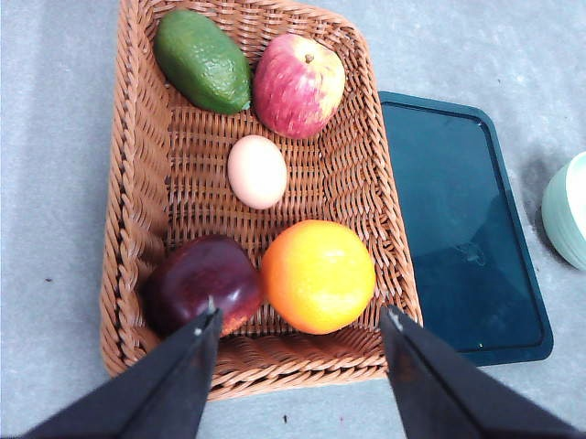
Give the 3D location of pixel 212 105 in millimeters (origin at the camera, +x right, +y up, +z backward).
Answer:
(-70, 87, -318)

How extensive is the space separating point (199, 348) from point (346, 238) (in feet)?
0.602

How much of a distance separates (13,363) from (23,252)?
0.068 metres

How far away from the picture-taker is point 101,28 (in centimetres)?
34.5

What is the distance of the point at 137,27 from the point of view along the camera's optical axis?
0.283 metres

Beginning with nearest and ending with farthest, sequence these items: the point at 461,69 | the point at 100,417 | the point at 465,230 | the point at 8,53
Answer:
the point at 100,417 → the point at 8,53 → the point at 465,230 → the point at 461,69

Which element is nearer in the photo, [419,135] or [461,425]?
[461,425]

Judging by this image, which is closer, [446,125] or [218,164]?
[218,164]

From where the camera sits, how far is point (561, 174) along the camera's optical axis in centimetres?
43.4

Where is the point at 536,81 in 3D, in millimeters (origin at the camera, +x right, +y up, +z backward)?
(305, 181, -552)

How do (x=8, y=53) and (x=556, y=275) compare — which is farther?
(x=556, y=275)

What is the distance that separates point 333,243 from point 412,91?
0.264 m

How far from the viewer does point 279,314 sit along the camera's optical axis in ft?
0.905

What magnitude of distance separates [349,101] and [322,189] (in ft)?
0.258

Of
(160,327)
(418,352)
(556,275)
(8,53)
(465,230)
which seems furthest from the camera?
(556,275)

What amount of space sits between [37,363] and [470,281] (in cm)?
34.4

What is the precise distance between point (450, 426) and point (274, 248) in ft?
0.660

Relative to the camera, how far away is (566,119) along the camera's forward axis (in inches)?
21.51

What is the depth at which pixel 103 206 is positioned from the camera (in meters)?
0.295

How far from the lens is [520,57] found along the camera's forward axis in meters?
0.559

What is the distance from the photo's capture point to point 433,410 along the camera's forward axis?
0.087m

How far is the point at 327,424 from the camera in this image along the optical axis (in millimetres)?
299

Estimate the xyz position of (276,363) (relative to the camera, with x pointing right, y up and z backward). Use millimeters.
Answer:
(-16, -83, -240)
